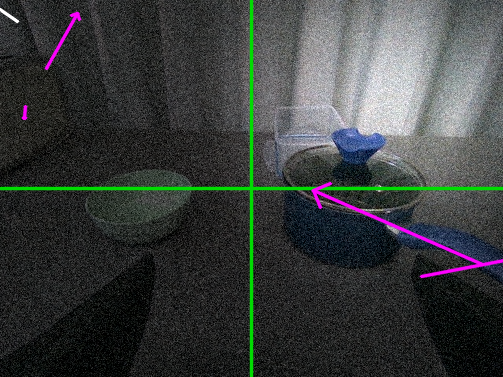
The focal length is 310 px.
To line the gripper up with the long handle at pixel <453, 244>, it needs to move 16.4 centimetres right.
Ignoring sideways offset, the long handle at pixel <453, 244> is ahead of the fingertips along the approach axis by 13.3 centimetres.
